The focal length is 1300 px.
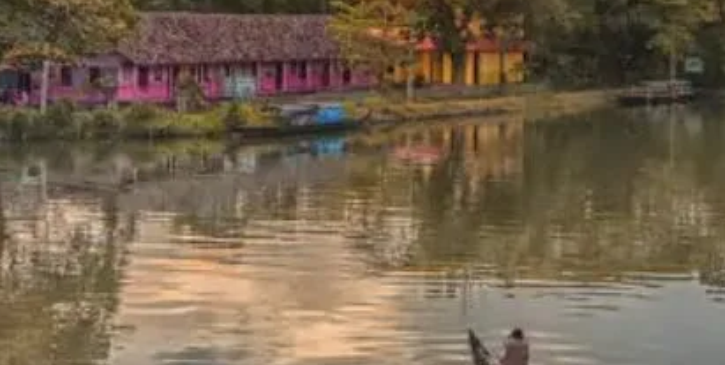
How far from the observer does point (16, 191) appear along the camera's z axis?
4424 centimetres

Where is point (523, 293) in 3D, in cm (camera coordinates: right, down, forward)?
(347, 240, 2795)

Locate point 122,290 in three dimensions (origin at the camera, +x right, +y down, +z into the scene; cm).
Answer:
(-506, 227, 2893)

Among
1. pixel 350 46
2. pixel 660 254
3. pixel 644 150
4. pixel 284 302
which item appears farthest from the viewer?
pixel 350 46

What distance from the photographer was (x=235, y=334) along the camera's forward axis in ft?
80.2

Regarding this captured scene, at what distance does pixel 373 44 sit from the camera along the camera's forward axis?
73.1m

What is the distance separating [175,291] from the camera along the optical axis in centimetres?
2854

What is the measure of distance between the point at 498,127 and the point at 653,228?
32877 mm

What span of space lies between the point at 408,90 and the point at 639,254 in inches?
1711

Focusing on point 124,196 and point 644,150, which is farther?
point 644,150

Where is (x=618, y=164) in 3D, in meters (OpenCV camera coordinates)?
(10.55, -0.69, 52.81)

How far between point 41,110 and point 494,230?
2870 cm

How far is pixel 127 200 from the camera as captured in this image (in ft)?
138

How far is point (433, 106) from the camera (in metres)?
72.8

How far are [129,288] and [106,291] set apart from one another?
21.4 inches

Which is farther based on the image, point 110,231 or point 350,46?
point 350,46

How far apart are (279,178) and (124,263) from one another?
1583cm

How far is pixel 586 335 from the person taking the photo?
24216 mm

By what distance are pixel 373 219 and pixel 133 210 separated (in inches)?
287

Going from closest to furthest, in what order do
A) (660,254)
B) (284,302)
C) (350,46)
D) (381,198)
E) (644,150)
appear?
1. (284,302)
2. (660,254)
3. (381,198)
4. (644,150)
5. (350,46)

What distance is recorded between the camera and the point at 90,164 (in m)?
51.0

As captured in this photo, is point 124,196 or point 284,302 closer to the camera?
point 284,302

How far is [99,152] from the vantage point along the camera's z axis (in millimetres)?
54900
